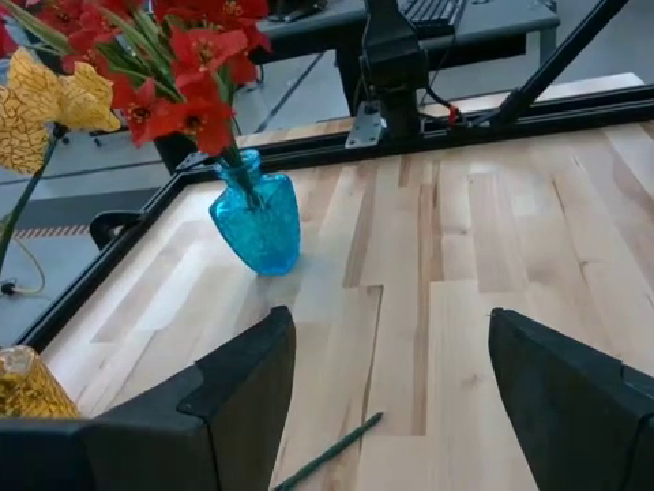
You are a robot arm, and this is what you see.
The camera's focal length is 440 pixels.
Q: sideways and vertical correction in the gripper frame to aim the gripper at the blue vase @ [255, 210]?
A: Left by 108 mm; down by 57 mm
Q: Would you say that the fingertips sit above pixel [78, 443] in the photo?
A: Yes
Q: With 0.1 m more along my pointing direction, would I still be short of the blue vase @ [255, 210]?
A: Yes
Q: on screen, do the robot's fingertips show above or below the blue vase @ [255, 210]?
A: Below
